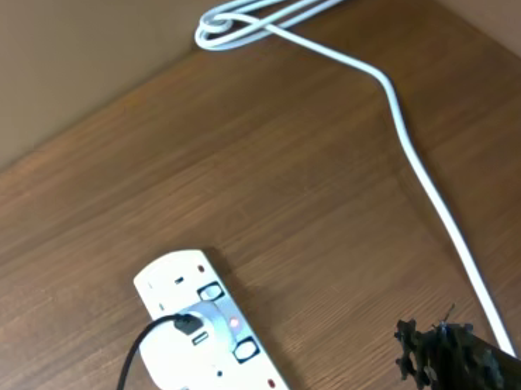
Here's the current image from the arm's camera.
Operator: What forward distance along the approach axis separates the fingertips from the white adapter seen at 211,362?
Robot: 17.4 cm
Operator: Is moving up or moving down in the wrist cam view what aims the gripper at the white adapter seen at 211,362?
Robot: Down
